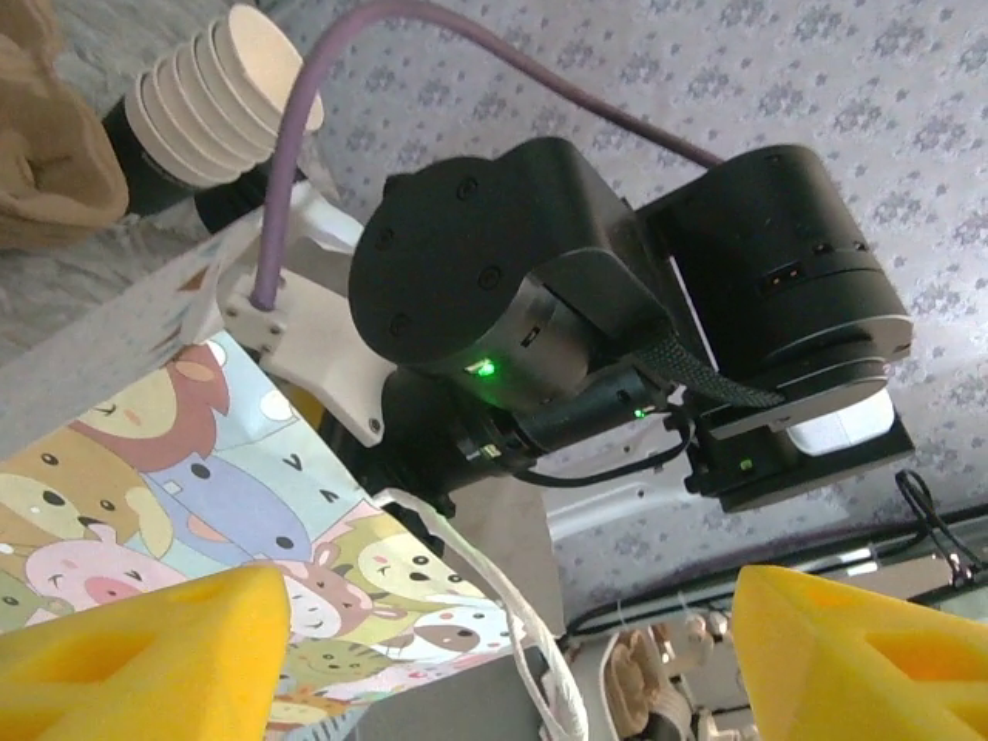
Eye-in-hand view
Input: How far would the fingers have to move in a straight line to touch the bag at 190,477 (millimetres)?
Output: 131
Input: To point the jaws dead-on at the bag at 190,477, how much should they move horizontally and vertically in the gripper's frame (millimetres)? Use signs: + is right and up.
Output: [-96, -36]
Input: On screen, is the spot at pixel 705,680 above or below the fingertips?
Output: below
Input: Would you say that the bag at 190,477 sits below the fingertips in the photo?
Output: no
